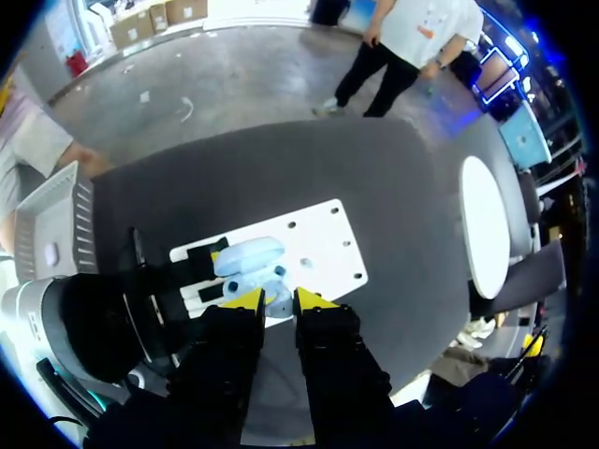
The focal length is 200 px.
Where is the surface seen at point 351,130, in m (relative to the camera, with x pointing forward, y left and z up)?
(0.395, -0.141, 0.196)

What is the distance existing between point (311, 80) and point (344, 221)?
61.91 inches

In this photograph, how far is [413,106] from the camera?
4.974ft

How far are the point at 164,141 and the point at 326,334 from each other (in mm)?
1374

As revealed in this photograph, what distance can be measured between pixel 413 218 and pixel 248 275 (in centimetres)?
38.9

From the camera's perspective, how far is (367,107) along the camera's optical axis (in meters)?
1.369

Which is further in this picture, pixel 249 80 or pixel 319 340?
pixel 249 80

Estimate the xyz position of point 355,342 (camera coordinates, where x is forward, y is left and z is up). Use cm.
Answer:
(6.7, -2.8, -5.2)

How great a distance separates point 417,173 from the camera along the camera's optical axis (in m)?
0.408

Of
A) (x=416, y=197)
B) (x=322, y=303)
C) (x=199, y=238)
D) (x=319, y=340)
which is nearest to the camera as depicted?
(x=319, y=340)

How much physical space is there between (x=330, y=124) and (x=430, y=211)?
1.019ft

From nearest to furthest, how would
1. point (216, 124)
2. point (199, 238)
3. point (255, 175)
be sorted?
point (199, 238) → point (255, 175) → point (216, 124)

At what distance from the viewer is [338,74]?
1471mm

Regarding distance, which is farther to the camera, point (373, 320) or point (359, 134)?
point (359, 134)

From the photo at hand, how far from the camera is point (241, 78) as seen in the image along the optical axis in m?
1.272

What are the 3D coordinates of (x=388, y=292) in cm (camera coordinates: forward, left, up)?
(32.3, -19.1, -14.0)

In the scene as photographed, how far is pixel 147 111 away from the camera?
1.069 metres

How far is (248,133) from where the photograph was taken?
0.344 meters

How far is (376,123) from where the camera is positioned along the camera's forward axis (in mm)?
420

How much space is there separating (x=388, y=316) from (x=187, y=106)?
5.207ft

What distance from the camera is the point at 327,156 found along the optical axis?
14.31 inches

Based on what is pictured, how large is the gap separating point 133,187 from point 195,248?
17.2 centimetres

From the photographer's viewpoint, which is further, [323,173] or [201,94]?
[201,94]
